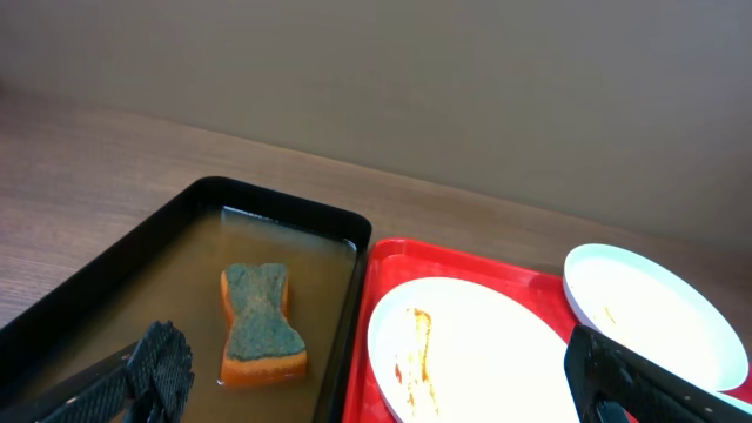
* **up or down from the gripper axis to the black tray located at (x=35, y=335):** Down.
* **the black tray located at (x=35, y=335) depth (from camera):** 8.8 in.
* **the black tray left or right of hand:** Left.
